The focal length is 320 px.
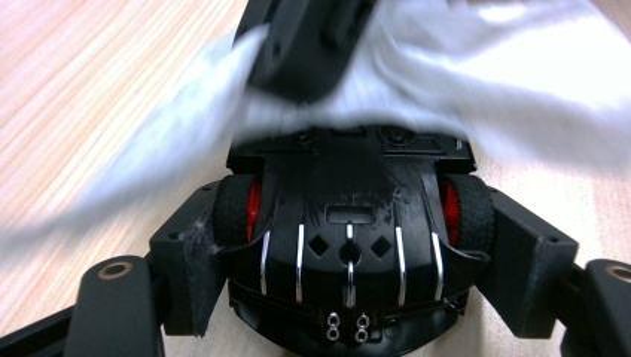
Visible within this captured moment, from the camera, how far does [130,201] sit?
0.133 m

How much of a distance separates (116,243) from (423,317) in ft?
0.372

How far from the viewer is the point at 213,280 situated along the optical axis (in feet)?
0.249

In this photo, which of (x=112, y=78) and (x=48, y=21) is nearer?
(x=112, y=78)

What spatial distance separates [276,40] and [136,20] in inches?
7.03

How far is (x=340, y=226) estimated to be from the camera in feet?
0.228

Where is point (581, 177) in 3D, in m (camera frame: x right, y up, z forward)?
(0.095, 0.000, 0.115)

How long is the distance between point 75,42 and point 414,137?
8.75 inches

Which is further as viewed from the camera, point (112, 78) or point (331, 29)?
point (112, 78)

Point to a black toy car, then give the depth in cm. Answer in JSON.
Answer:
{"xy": [350, 238], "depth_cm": 6.8}

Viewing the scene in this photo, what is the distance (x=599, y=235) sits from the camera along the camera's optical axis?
0.343 ft

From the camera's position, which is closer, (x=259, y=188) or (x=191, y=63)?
(x=259, y=188)

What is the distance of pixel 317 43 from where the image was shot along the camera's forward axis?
0.074 m

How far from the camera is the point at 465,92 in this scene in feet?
0.267

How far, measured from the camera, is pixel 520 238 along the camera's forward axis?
0.066m

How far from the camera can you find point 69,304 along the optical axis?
114 mm

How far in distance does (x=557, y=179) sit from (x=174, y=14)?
0.726 feet

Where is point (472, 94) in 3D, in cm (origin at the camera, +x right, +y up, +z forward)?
(3.9, 2.1, 8.1)
